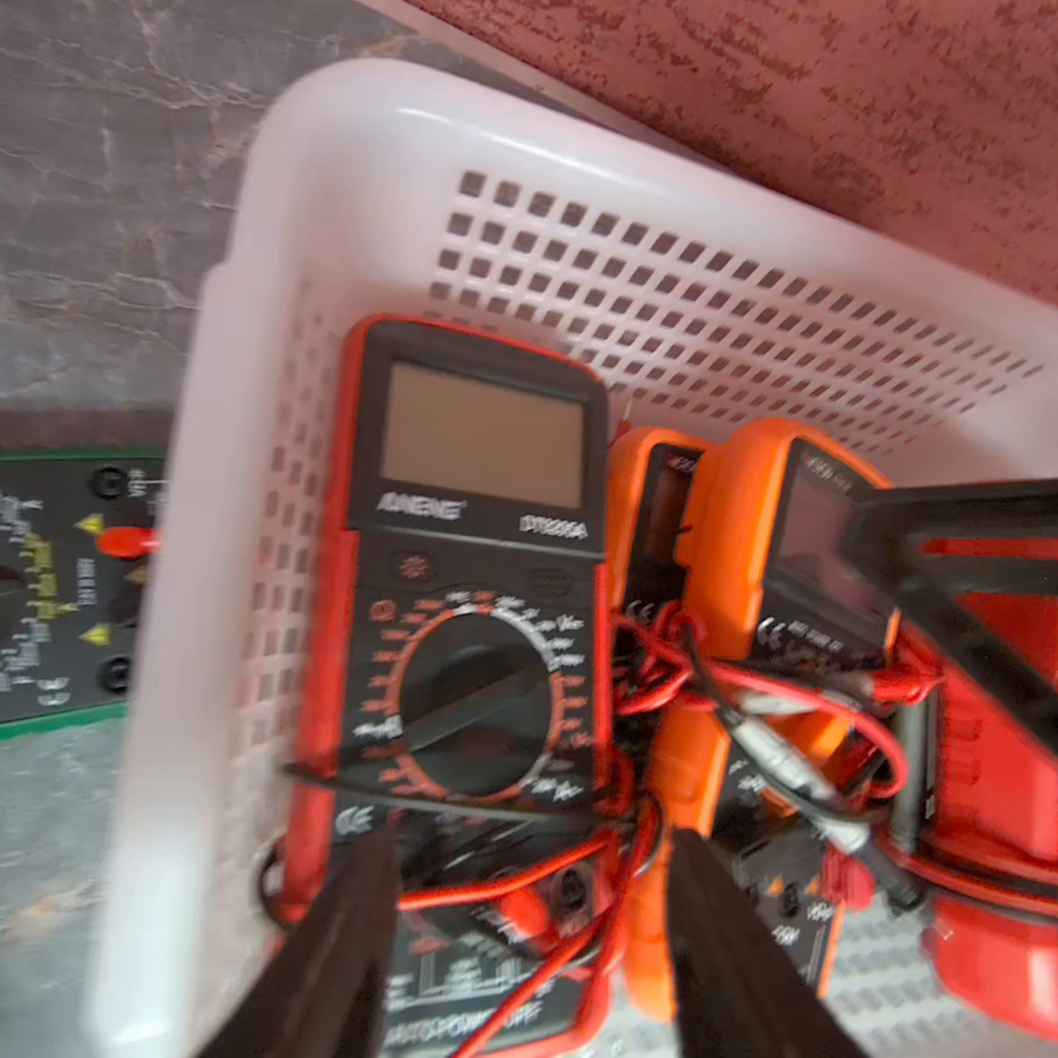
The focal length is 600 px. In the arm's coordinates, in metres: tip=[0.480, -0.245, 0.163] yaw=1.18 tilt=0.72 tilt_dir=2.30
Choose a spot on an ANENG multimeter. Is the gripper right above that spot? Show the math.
ANENG multimeter: at (455, 692)
Spot straight below the gripper: (444, 776)
Offset right in the picture ≈ 0.004 m
Offset up in the picture ≈ 0.019 m
Picture right, in the arm's axes = (cos(yaw), sin(yaw)) = (cos(1.18), sin(1.18)) = (0.381, 0.925)
Picture up, in the arm's axes = (-sin(yaw), cos(yaw)) = (-0.925, 0.381)
Move = offset right * picture right + offset up * picture up = 0.004 * (0.381, 0.925) + 0.019 * (-0.925, 0.381) = (-0.016, 0.011) m
Goal = tip + move = (0.480, -0.245) + (-0.016, 0.011) = (0.464, -0.234) m
Length of the move = sqrt((-0.016)^2 + 0.011^2) = 0.019 m
Lined up (within 0.02 m)? 0.019 < 0.02, so yes
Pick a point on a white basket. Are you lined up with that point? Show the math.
White basket: at (431, 196)
Spot straight below the gripper: (444, 776)
Offset right in the picture ≈ -0.008 m
Offset up in the picture ≈ 0.147 m
Picture right, in the arm's axes = (cos(yaw), sin(yaw)) = (cos(1.18), sin(1.18)) = (0.381, 0.925)
Picture up, in the arm's axes = (-sin(yaw), cos(yaw)) = (-0.925, 0.381)
Move = offset right * picture right + offset up * picture up = -0.008 * (0.381, 0.925) + 0.147 * (-0.925, 0.381) = (-0.139, 0.049) m
Goal = tip + move = (0.480, -0.245) + (-0.139, 0.049) = (0.341, -0.196) m
Length of the move = sqrt((-0.139)^2 + 0.049^2) = 0.147 m
Lined up (within 0.02 m)? 0.147 >= 0.02, so no
